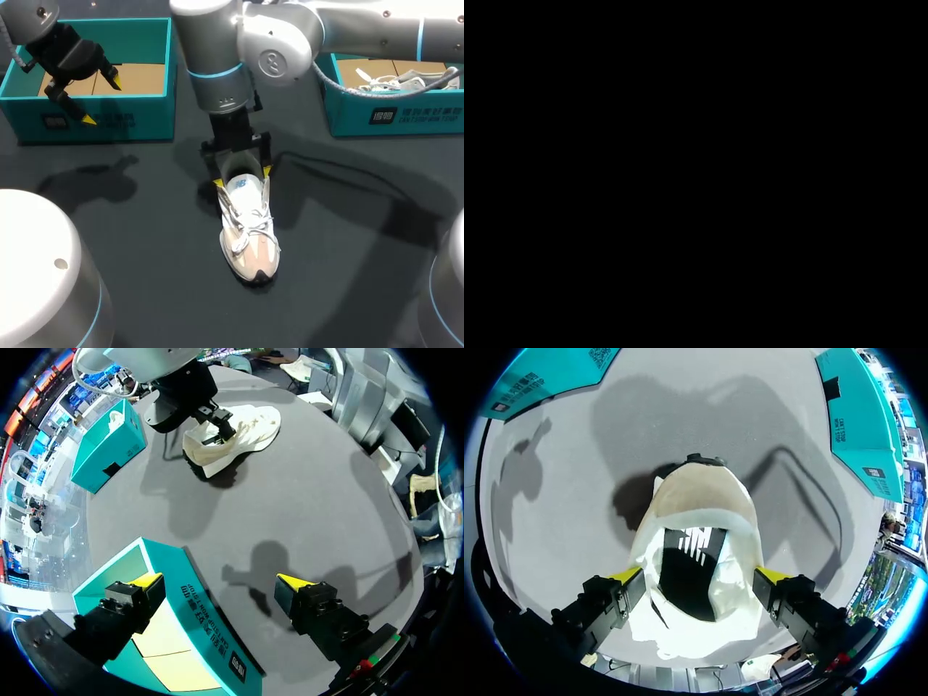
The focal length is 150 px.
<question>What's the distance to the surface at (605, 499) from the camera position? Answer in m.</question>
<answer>Close to 0.161m.</answer>
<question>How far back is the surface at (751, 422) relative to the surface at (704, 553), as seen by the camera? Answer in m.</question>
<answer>The surface at (751, 422) is farther by 0.026m.</answer>
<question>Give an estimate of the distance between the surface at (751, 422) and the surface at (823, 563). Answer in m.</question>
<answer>Best guess: 0.318m.</answer>
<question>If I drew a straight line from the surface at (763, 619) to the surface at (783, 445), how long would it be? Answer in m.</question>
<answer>My estimate is 0.330m.</answer>
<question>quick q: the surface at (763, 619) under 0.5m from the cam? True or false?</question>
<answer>True.</answer>
